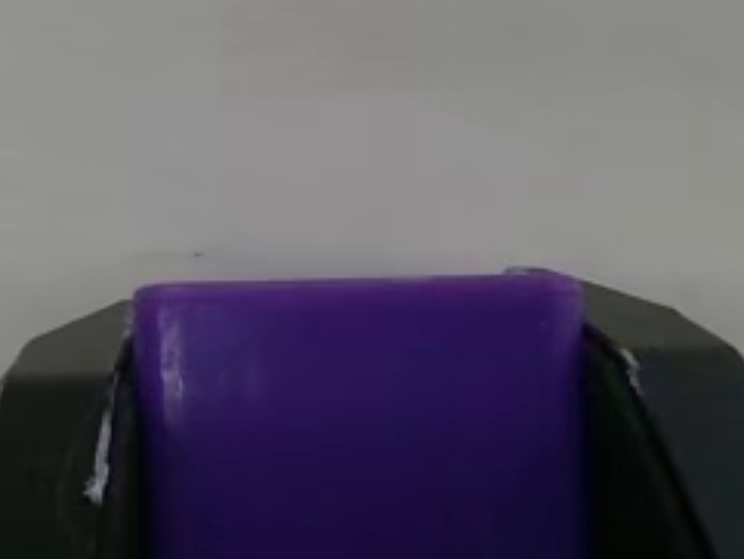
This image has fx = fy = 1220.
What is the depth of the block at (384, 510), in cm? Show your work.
True size ≈ 2.8 cm
Opposite edges: (149, 514), (581, 507)
Apparent size = √((581 - 149)² + (514 - 507)²) = 432 px
Depth = focal length · true size / apparent size = 1220 · 2.8 / 432 = 7.9 cm
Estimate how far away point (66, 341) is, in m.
0.084
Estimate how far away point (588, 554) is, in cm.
7.7
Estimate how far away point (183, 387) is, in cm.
7.9
